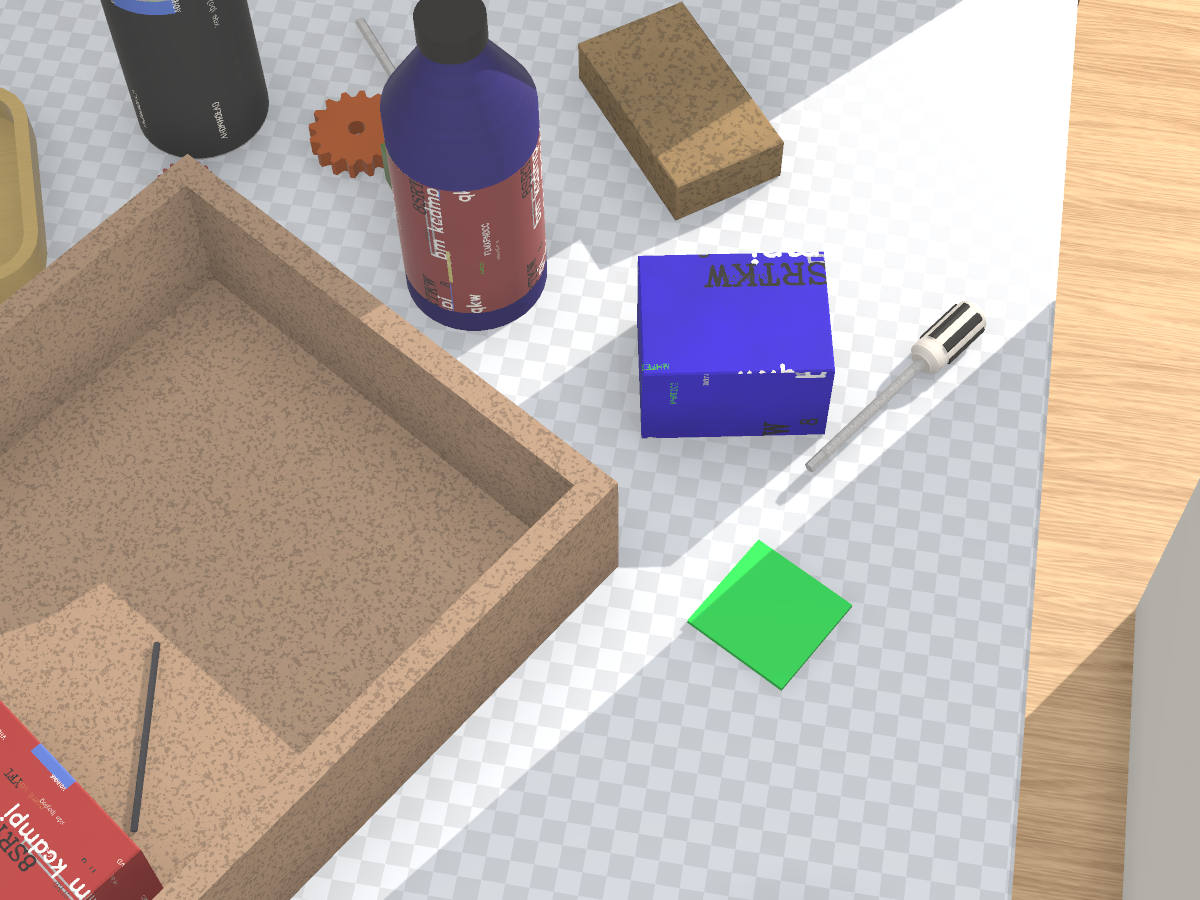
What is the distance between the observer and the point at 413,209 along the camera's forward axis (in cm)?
90.6

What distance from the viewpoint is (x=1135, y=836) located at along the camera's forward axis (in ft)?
5.454

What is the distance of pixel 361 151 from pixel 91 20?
0.578 ft

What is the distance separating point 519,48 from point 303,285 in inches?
8.81

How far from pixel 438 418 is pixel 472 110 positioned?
137 mm

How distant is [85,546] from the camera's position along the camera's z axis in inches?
36.01

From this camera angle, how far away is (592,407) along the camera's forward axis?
37.50 inches

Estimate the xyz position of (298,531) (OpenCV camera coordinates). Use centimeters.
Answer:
(-13.4, 3.6, 91.8)

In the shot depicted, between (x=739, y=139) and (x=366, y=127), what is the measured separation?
0.610ft

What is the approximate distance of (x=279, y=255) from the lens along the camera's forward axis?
906 mm

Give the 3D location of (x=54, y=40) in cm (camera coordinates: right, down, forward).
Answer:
(-28.3, -21.2, 106.8)

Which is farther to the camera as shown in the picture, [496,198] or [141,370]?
[141,370]

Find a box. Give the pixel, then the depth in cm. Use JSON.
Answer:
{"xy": [680, 110], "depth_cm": 100.6}

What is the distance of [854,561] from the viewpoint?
91.1cm

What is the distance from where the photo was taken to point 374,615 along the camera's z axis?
896 mm

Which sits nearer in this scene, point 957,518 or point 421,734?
point 421,734

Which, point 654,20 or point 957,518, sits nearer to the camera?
point 957,518

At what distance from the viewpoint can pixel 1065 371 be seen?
1937 mm
